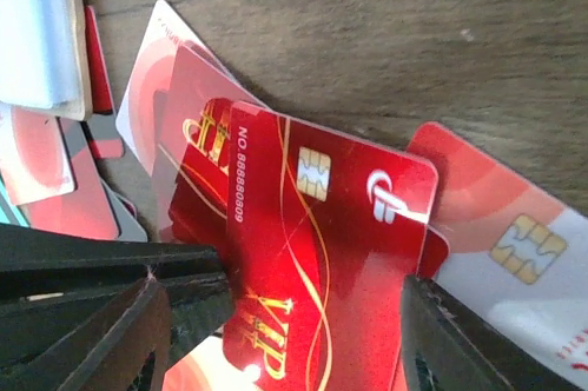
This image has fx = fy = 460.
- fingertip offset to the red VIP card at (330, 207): Right: 0.010 meters, up: 0.014 meters, forward: 0.016 meters
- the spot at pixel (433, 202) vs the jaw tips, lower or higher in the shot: Higher
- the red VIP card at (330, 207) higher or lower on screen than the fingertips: Higher
